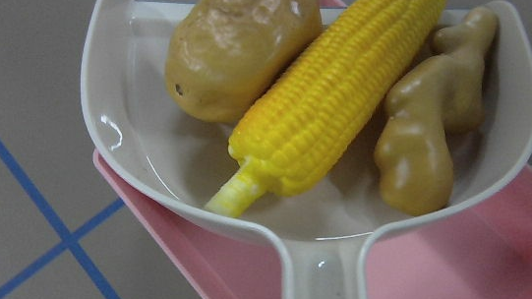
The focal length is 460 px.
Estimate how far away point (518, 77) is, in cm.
23.4
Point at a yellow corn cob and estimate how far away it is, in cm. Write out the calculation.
Location: (299, 128)
Edge pixels: (301, 54), (370, 115)
Size in the image = √((370 − 301)² + (115 − 54)²) = 92 px
True size ≈ 4.3 cm
Distance = focal length × true size ÷ size in the image = 460 × 4.3 ÷ 92 = 21.5 cm
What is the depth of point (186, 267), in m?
0.322
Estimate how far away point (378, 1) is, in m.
0.223
